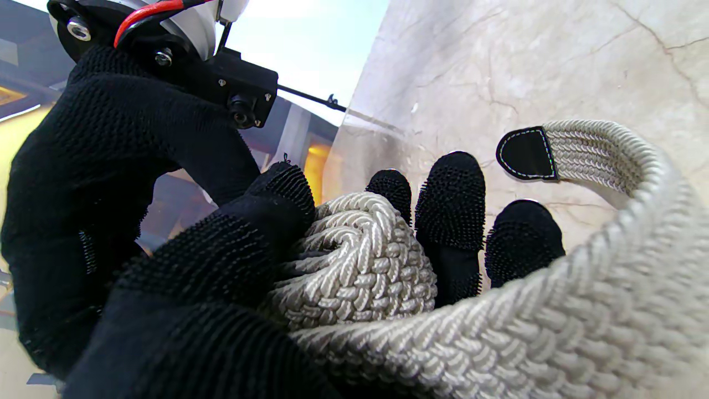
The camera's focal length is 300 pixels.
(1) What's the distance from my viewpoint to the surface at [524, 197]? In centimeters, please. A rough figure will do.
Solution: 20 cm.
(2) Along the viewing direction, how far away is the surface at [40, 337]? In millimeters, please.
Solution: 100 mm.
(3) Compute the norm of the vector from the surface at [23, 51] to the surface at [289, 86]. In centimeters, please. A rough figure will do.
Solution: 66 cm.
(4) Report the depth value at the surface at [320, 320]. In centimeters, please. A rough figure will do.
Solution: 8 cm.
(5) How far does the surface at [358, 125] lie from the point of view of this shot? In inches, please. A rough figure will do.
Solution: 27 in.
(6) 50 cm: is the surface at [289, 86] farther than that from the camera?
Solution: Yes.
